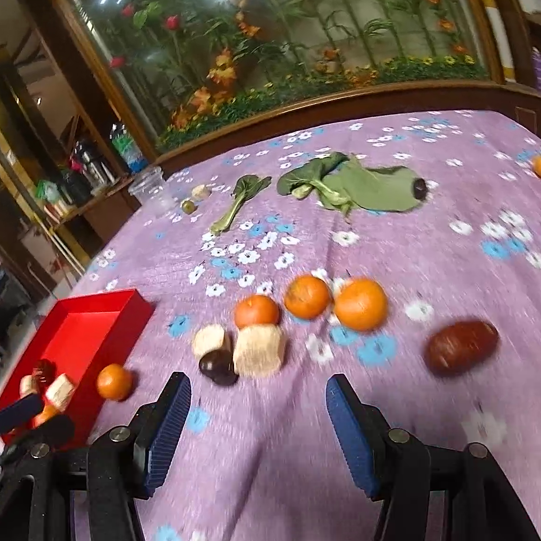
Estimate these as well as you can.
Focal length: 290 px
<question>which way would the dark brown fruit seen at (461,344) have to go, left or right, to be in the middle of the frame horizontally? Return JSON.</question>
<answer>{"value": "left"}</answer>
<question>If the dark brown fruit seen at (461,344) marks the destination, how far should the pale beige chunk seen at (260,347) travel left/right, up/down and forward/back as the camera sees it? [centimetres] Count right and up and forward as positive. Return JSON.</question>
<answer>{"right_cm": 10.9, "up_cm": 0.5, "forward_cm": -5.6}</answer>
<question>Does the width of the pale beige chunk seen at (260,347) fall short of 8cm? Return JSON.</question>
<answer>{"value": true}</answer>
